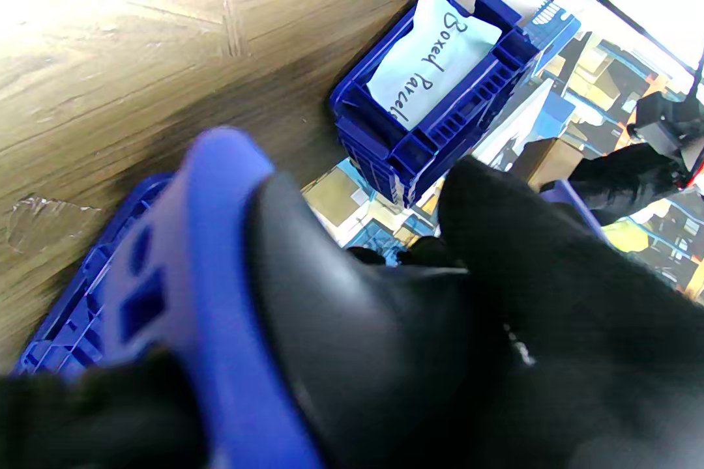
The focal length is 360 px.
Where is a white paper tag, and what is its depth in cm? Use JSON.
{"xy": [432, 57], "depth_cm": 38.9}
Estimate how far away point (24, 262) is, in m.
0.267
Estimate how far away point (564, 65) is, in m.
0.964
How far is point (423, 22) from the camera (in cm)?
38.7
